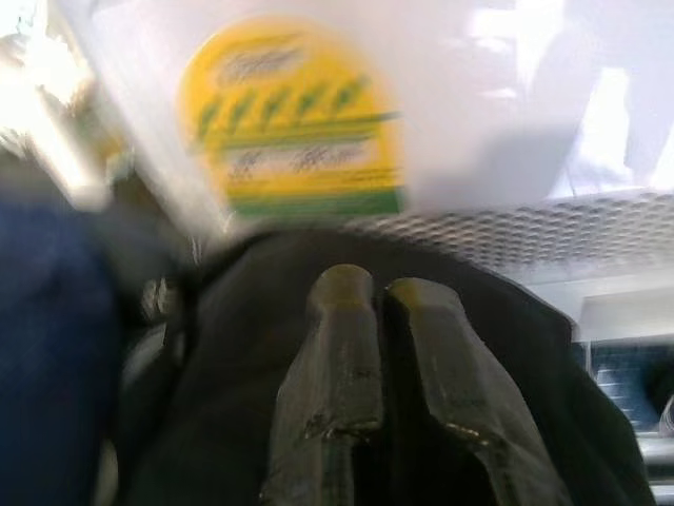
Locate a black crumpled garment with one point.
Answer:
[241,422]

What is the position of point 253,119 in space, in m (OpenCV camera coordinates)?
(-0.029, -0.045, 0.144)

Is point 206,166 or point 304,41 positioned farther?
point 206,166

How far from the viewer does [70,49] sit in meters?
0.138

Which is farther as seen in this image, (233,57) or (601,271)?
(601,271)

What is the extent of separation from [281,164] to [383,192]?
3.9cm

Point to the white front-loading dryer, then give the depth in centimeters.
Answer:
(506, 85), 12.6 centimeters

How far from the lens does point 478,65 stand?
123 millimetres

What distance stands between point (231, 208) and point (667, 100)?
0.151 m

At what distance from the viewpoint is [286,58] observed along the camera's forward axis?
0.422 feet

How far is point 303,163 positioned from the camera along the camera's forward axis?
0.501 feet

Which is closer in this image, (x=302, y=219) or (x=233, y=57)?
(x=233, y=57)

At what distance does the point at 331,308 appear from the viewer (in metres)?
0.072

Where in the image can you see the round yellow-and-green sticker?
(294, 117)

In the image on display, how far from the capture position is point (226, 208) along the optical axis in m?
0.176

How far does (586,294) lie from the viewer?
0.670 ft

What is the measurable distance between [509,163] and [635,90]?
0.129 feet

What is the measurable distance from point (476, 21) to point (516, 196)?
6.2 centimetres

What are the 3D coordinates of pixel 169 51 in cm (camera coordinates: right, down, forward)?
(-5.3, -6.4, 13.3)

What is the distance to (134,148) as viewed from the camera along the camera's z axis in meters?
0.163
